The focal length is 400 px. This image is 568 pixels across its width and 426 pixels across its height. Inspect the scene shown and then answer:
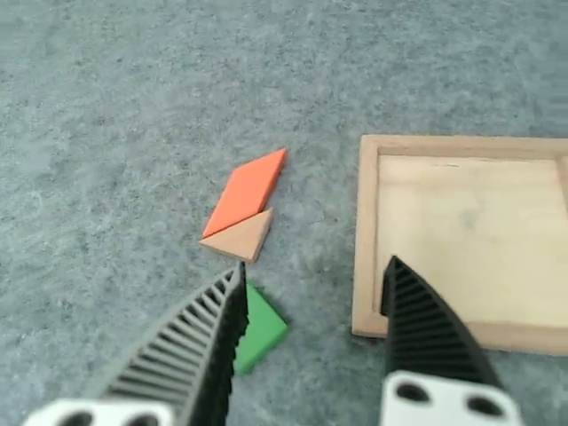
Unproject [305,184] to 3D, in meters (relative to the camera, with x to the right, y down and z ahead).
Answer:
(0.013, -0.019, 0.233)

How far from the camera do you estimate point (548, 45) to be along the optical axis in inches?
9.90

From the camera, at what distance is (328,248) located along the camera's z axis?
0.215m

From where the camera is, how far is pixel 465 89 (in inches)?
9.75

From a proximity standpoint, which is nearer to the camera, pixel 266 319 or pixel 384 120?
pixel 266 319

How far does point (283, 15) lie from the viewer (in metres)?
0.302

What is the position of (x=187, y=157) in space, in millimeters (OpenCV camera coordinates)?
(-60, -37, 253)

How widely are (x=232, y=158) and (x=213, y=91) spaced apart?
0.203 ft

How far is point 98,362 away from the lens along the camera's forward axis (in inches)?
8.13

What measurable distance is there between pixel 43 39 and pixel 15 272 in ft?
0.689

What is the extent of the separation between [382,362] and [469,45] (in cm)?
20.7

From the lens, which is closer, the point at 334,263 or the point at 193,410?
the point at 193,410

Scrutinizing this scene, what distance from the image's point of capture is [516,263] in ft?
0.648

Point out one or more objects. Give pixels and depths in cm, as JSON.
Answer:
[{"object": "small triangle", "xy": [240, 239], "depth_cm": 21.9}, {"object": "parallelogram", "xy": [246, 190], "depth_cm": 23.0}]

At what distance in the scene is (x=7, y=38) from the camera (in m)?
0.342

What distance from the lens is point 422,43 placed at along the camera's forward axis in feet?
0.875

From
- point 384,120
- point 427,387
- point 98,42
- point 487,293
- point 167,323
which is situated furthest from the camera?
point 98,42

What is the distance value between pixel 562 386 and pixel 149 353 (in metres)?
0.178
